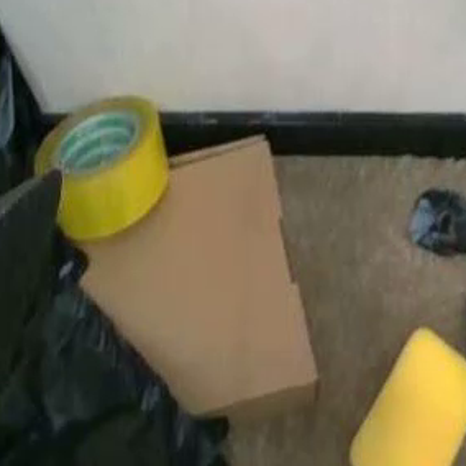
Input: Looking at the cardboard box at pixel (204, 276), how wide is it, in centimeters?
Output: 16.7 centimeters
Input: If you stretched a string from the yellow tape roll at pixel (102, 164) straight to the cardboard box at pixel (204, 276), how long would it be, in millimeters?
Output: 116 millimeters
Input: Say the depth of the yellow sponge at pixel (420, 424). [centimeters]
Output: 42.7 centimeters
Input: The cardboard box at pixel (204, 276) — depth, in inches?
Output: 18.5 inches
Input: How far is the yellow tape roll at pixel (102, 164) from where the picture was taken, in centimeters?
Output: 46.2 centimeters
